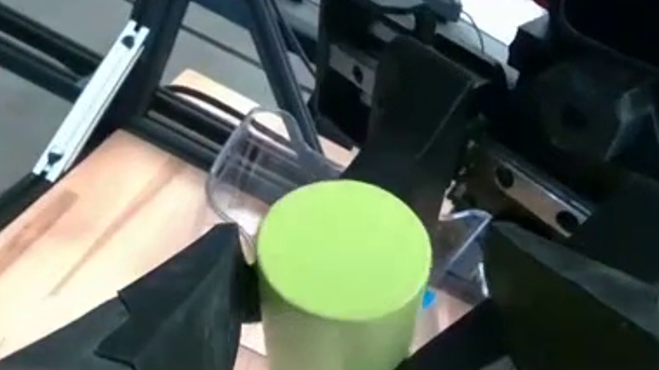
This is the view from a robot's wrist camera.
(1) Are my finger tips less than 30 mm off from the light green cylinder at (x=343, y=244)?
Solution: yes
